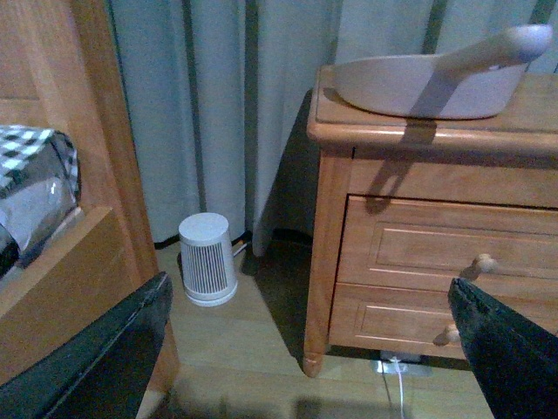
- Between the surface at (447,253) and the surface at (71,131), which is further from where the shot was taken?
- The surface at (447,253).
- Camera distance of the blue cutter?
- Not in the image.
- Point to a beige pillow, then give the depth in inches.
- Not in the image.
- What's the range from the camera to the small white ribbed appliance?
- 30.7 inches.
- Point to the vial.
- No vial visible.
